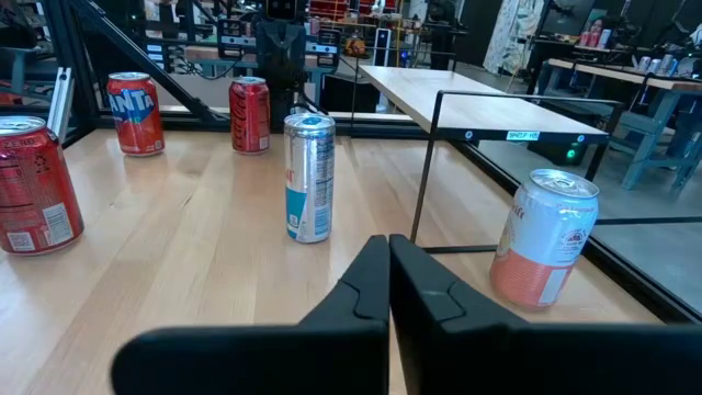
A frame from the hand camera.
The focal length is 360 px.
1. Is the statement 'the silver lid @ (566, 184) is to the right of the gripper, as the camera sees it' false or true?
True
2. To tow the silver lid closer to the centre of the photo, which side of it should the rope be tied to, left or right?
Left
